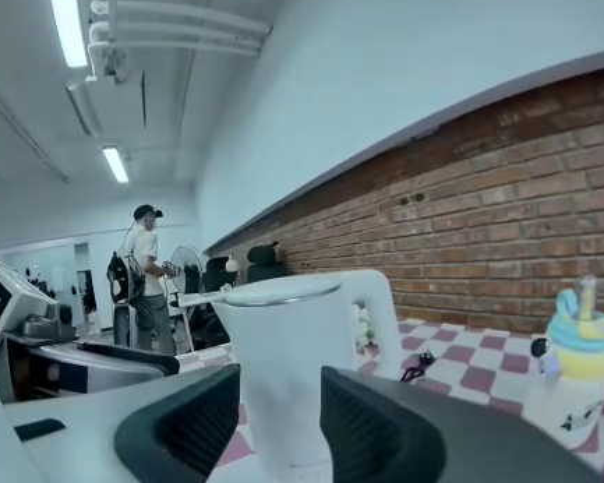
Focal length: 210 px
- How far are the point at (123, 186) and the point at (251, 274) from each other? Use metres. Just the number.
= 3.93
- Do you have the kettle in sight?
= Yes
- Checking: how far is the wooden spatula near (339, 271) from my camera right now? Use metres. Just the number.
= Can't see any wooden spatula
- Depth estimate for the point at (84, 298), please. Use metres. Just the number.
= 2.89
